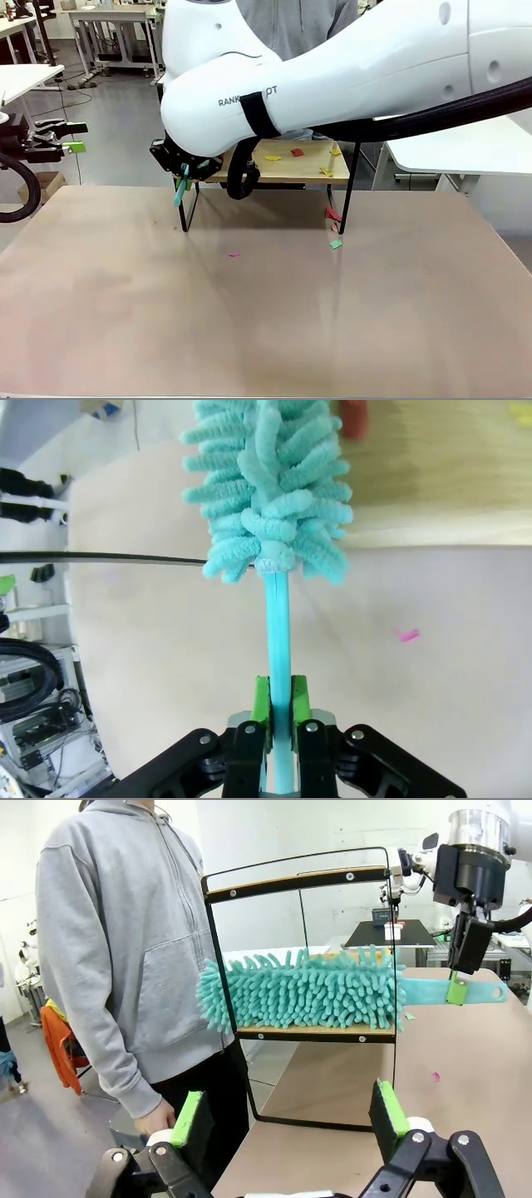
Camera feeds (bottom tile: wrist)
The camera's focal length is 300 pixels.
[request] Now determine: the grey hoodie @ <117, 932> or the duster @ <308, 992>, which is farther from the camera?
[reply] the grey hoodie
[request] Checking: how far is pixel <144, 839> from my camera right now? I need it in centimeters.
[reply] 50.0 centimeters
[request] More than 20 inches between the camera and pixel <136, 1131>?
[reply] yep
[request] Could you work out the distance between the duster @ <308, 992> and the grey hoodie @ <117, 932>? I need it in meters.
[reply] 0.349 meters
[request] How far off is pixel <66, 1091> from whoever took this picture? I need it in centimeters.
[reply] 198.9 centimeters
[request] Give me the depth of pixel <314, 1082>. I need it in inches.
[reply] 20.4 inches
